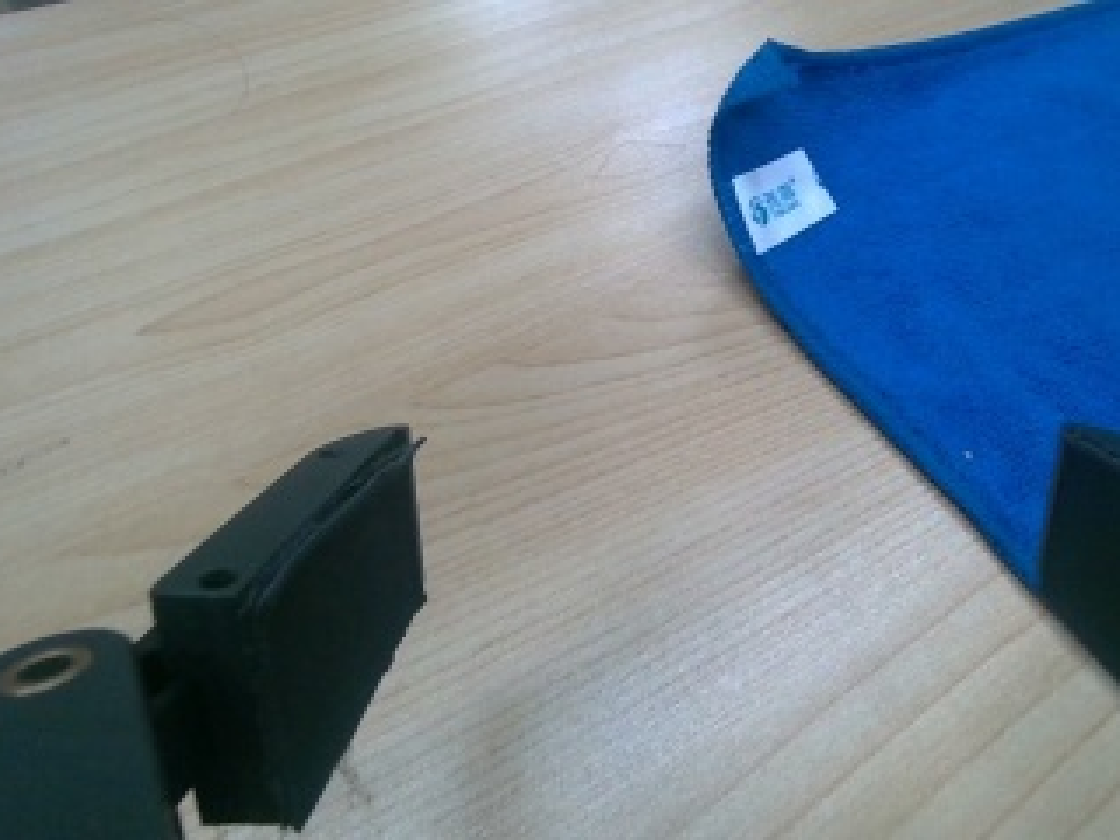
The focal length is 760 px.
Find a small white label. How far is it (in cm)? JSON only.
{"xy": [785, 201], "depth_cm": 20.6}
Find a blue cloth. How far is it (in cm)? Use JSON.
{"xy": [1097, 253], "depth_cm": 21.0}
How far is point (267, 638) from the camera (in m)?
0.064
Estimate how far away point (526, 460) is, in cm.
16.6
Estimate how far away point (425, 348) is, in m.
0.184
